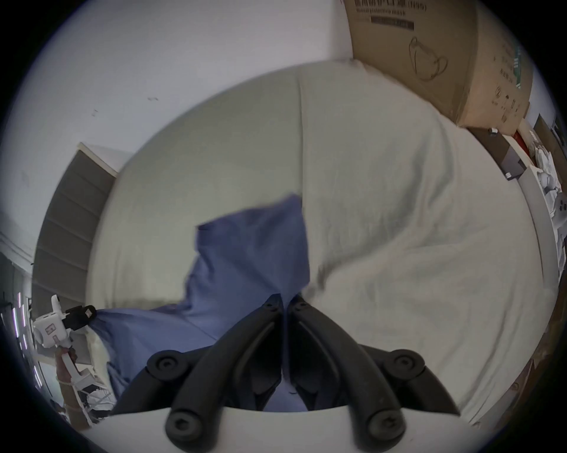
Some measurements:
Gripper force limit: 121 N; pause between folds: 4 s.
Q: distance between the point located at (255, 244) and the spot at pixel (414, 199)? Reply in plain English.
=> It comes to 22 cm.
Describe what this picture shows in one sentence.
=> A wrist camera looks past black gripper fingers at a piece of blue fabric on a surface covered with a pale, wrinkled cloth, with a cardboard box at the upper right and another gripper at the left edge.
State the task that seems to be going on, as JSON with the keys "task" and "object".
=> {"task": "handling or folding fabric", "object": "blue cloth item"}
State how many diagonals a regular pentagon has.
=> Five
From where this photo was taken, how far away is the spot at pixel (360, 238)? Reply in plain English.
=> I'd estimate 18 cm.
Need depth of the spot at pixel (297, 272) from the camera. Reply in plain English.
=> 18 cm, roughly.
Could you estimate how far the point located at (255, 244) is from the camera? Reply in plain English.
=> That's 20 cm.
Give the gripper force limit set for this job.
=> 121 N
